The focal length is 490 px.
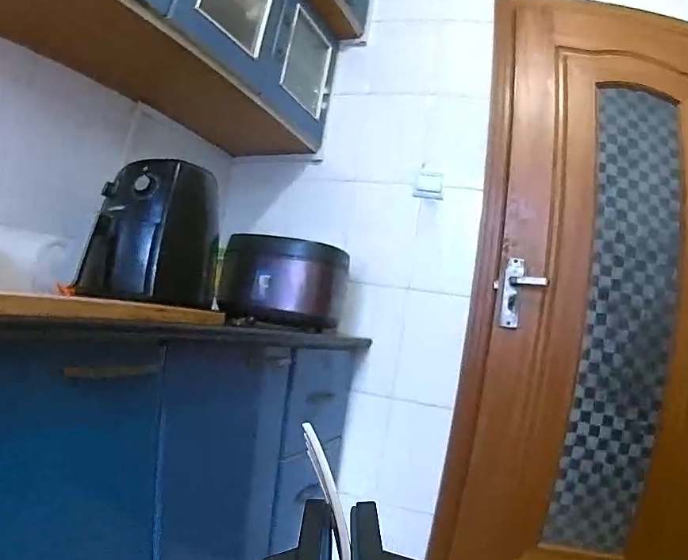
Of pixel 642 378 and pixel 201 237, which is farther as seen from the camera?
pixel 642 378

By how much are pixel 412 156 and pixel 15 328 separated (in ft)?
3.826

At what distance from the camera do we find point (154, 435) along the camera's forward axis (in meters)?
0.585

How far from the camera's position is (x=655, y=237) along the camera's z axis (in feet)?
3.629

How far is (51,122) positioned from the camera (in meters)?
0.893

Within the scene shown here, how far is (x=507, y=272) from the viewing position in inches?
47.15

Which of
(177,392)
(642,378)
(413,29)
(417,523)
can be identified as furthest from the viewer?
(413,29)

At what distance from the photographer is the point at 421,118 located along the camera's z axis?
1368 millimetres

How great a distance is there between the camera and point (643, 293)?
109.9 cm

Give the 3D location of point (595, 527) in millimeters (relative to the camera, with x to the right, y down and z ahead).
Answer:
(668, 612, 1039)

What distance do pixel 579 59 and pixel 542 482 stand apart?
3.913ft

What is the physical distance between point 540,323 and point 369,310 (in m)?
0.458

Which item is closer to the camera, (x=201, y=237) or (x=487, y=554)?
(x=201, y=237)

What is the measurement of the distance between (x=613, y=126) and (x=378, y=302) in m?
0.838

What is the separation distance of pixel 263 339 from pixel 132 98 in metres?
0.747

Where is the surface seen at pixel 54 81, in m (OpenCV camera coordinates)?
(-0.614, -0.469, 0.878)

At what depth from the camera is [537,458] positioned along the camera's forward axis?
1.112m

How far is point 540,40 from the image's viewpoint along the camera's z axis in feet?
4.157

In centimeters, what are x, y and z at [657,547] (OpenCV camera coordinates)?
(84.8, 65.8, 96.3)

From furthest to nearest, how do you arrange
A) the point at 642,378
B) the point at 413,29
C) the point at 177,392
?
1. the point at 413,29
2. the point at 642,378
3. the point at 177,392

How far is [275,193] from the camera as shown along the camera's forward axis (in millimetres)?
1489

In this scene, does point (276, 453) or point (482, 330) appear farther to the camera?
point (482, 330)

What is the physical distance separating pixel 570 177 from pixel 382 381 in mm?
757
